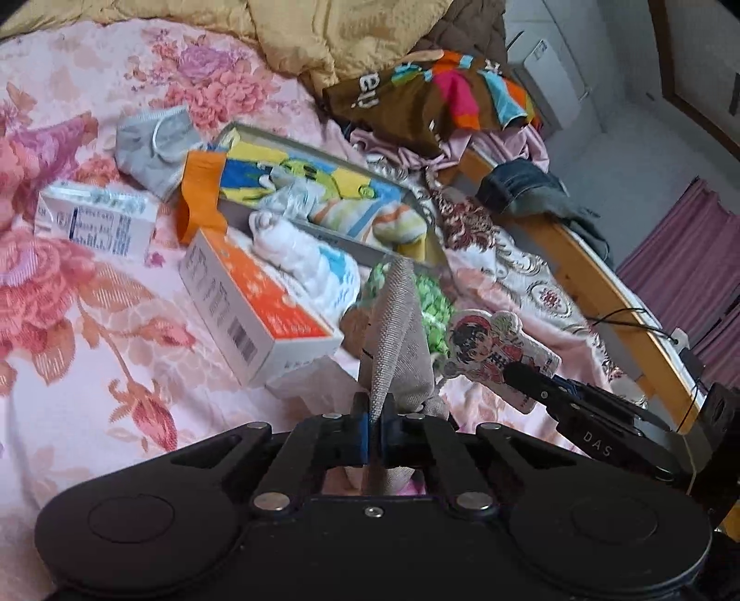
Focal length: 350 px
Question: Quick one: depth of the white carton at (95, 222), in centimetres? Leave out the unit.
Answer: 19.1

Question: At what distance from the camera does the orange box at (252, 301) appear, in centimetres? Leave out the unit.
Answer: 21.2

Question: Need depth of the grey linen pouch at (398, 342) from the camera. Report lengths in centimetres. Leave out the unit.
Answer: 13.5

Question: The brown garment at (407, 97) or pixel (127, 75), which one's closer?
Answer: pixel (127, 75)

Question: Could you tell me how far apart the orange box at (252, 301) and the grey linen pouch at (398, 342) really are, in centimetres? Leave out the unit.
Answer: 11.8

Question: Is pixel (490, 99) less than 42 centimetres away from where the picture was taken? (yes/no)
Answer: no

